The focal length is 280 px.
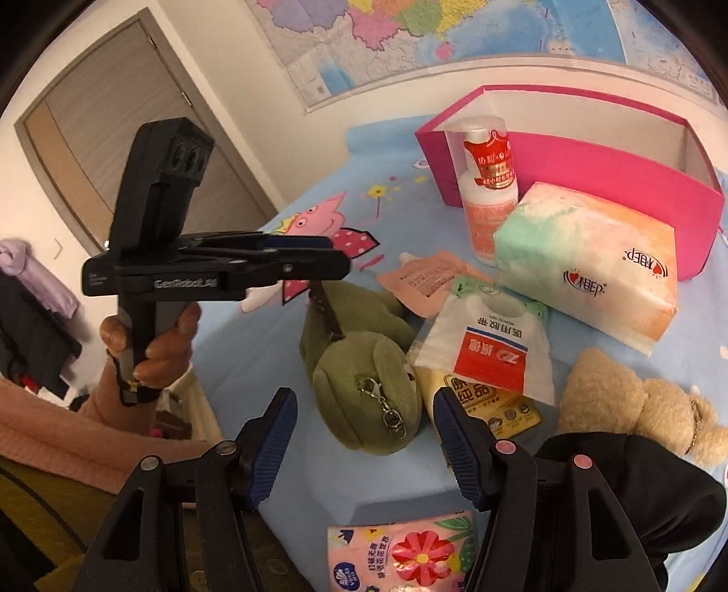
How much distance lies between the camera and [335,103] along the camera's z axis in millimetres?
529

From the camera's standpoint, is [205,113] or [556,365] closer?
[556,365]

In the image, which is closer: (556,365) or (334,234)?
(556,365)

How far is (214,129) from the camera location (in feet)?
3.23

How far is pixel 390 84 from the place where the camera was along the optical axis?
388 mm

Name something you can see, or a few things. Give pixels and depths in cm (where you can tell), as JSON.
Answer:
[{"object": "floral tissue pack", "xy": [401, 551], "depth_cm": 9.2}, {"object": "beige teddy plush", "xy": [637, 396]}, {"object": "black cloth", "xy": [637, 492]}, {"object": "yellow packet", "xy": [487, 405], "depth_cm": 12.3}, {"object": "white cotton-swab bag", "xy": [487, 346], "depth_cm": 13.3}]

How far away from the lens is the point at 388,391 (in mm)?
118

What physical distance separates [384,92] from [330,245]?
44.6 centimetres

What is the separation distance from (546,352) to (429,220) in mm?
198

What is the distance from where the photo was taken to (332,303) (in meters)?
0.17

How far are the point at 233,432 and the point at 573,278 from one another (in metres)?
0.27

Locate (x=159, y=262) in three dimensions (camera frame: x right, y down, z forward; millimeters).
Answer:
(-100, -28, 107)

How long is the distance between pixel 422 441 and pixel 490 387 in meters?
0.05

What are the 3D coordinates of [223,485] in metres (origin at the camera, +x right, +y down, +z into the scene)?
(-0.037, 0.043, 0.057)

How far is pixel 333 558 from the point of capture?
0.331ft

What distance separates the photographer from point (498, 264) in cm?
17.1

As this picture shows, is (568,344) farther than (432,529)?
Yes

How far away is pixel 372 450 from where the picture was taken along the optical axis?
0.421 ft
